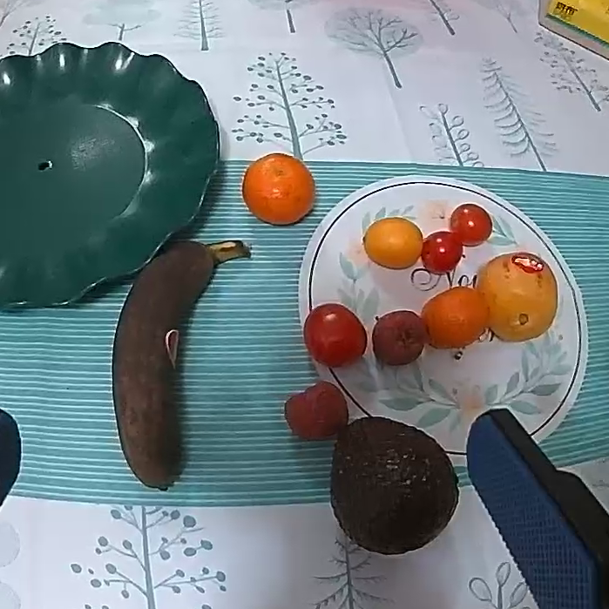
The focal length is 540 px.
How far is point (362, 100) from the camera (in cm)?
41.2
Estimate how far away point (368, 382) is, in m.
0.292
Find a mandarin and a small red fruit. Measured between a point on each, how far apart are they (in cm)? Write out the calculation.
Mandarin: at (278, 188), depth ≈ 32.0 cm
Small red fruit: at (315, 410), depth ≈ 25.7 cm
Offset in the image plane ≈ 11.8 cm
Depth offset = 32.0 - 25.7 = 6.3 cm
Straight-line distance = √(offset in the image plane² + depth offset²) = √(11.8² + 6.3²) = 13.4 cm
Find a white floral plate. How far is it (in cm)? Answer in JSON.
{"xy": [546, 387], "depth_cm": 28.8}
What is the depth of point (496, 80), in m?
0.438
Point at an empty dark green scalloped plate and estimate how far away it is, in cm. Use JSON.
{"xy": [54, 178], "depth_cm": 35.4}
